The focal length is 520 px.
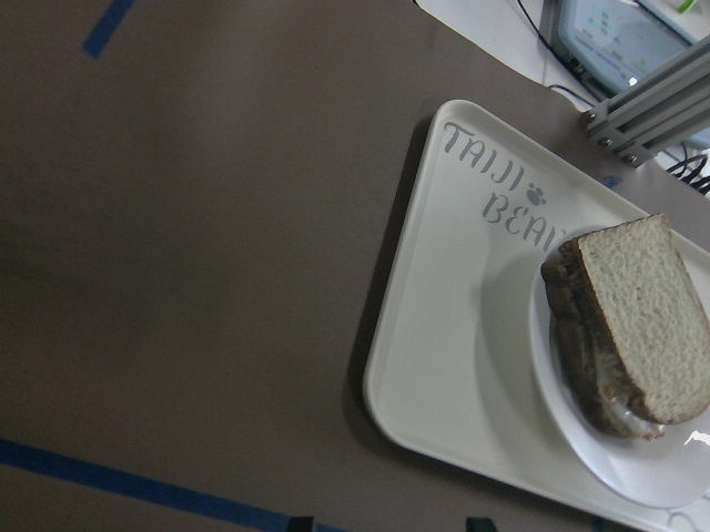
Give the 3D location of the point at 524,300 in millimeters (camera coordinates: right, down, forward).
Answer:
(119, 23, 366)

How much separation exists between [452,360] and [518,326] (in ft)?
0.20

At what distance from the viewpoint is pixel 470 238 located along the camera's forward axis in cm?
36.6

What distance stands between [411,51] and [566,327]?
0.751 feet

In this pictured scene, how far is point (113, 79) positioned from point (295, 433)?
22.1 cm

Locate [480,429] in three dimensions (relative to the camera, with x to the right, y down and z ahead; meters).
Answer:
(0.079, 0.101, 0.325)

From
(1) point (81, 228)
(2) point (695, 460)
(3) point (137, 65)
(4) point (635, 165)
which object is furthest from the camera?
(4) point (635, 165)

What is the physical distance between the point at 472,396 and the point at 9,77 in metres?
0.32

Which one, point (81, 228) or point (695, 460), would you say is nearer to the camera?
point (81, 228)

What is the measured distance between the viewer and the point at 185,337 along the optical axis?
0.27 m

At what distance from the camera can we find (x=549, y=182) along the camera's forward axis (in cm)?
41.5

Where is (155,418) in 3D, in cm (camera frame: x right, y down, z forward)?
(-9.7, 7.2, 25.0)

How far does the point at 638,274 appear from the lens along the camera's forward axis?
0.35 metres

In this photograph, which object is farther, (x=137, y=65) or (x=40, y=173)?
(x=137, y=65)

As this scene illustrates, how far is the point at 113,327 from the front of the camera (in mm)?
254

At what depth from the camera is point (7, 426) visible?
0.750 feet

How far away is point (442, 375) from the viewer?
0.32 metres

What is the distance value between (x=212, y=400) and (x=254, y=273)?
0.234ft

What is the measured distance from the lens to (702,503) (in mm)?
362

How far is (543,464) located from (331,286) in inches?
7.40

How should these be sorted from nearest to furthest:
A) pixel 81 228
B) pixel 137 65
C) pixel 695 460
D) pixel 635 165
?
1. pixel 81 228
2. pixel 137 65
3. pixel 695 460
4. pixel 635 165

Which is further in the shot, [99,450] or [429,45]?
[429,45]

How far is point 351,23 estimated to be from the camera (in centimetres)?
36.9
